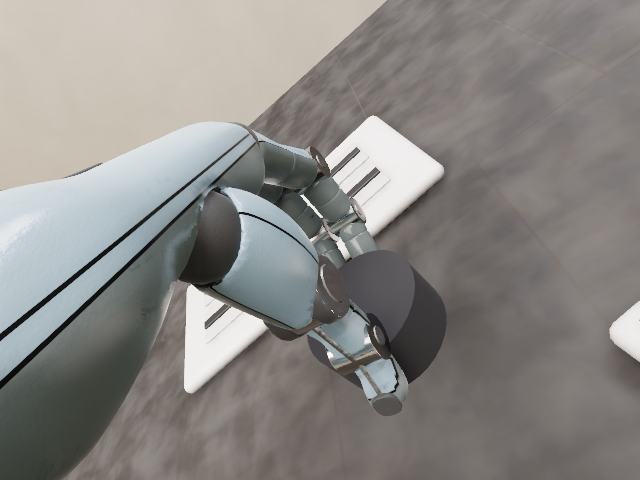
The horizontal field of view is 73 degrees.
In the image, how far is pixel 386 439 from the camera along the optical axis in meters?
0.245

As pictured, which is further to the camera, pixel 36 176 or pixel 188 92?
pixel 36 176

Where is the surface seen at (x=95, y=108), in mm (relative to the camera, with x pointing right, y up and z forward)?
(-1100, 644, 2131)

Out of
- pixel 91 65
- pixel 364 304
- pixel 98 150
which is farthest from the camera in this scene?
pixel 98 150

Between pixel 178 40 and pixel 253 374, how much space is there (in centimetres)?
200.9

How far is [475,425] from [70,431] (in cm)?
20.4

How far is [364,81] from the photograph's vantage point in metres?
0.570

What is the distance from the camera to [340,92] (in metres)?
0.603

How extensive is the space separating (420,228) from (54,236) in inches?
11.39

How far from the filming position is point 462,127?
14.57 inches

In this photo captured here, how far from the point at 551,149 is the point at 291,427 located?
25.7cm

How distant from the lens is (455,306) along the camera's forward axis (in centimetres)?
26.7

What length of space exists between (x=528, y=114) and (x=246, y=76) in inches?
78.22

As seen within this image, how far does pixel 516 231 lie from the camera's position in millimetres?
270

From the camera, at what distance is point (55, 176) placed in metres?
2.325

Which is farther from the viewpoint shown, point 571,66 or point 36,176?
point 36,176

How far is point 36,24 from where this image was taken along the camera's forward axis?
189.0cm

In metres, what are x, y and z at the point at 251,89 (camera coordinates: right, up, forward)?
(-0.339, 0.745, 2.153)

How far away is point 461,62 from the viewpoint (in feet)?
1.426

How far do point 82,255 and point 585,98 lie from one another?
33.2 centimetres

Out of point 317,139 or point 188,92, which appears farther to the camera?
point 188,92

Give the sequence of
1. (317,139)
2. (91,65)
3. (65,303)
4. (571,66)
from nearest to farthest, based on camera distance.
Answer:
1. (65,303)
2. (571,66)
3. (317,139)
4. (91,65)

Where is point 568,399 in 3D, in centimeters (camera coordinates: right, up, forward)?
(11.3, -7.2, 19.7)
